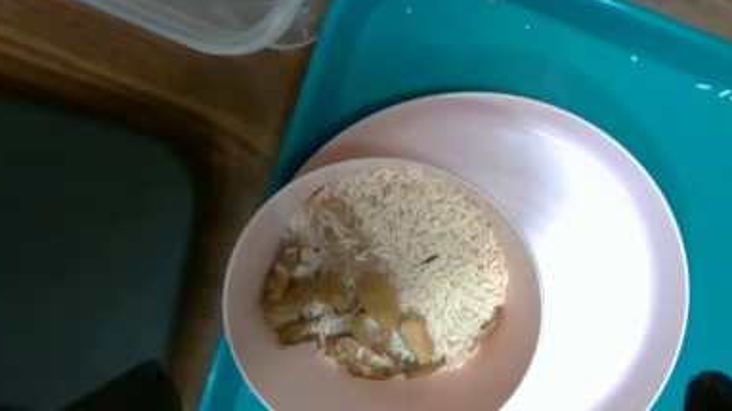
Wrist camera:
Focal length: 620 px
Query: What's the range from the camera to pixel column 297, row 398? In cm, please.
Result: I'd estimate 25.8cm.
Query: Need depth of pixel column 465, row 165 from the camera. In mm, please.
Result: About 260mm from the camera.
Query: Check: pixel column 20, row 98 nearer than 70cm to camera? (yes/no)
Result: Yes.
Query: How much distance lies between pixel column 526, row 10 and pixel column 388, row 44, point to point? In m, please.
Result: Around 0.059m.
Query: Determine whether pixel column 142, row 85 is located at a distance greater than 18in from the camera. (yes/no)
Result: No.
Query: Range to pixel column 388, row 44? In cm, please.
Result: That's 25.6cm.
